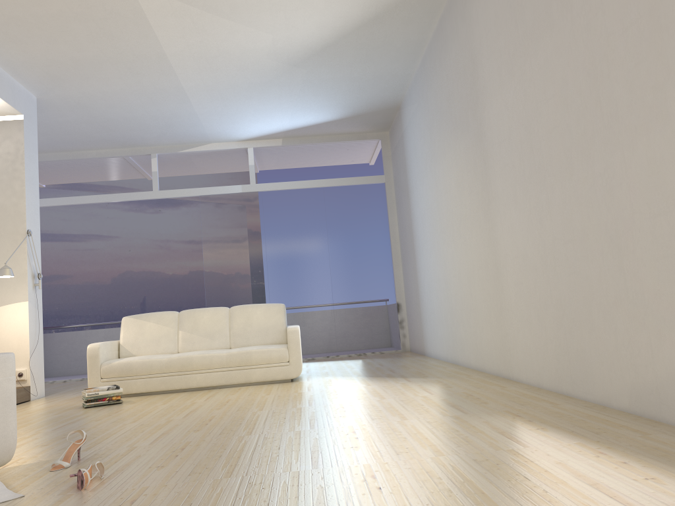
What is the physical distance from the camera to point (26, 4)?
5147 millimetres

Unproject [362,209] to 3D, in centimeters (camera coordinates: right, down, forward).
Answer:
(41, -70, 947)

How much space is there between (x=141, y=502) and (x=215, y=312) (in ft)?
15.1

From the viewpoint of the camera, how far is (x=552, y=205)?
3.71 meters

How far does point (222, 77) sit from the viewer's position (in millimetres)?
6989

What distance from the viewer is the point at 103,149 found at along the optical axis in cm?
930

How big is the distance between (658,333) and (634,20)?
145 cm

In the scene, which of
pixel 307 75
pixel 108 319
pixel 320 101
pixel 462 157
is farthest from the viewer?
pixel 108 319

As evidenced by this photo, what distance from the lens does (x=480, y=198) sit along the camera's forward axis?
5116 mm

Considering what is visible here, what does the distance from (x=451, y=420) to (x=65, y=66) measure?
5621 millimetres

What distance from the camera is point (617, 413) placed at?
3.02 meters

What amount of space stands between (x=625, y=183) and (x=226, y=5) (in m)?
4.06

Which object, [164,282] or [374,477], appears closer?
[374,477]

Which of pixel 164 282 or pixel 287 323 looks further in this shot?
pixel 164 282

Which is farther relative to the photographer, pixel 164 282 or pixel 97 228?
pixel 164 282

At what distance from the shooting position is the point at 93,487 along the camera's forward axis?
7.90 feet

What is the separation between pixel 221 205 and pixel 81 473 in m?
7.21

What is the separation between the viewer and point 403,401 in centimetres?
405

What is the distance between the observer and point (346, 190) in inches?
374

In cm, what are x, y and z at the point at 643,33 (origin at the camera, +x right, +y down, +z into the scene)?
(138, -99, 263)

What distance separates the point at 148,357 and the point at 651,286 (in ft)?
15.8

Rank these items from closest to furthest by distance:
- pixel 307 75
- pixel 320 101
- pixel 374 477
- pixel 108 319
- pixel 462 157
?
pixel 374 477, pixel 462 157, pixel 307 75, pixel 320 101, pixel 108 319

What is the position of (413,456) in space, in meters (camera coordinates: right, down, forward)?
(0.32, 0.86, 2.48)
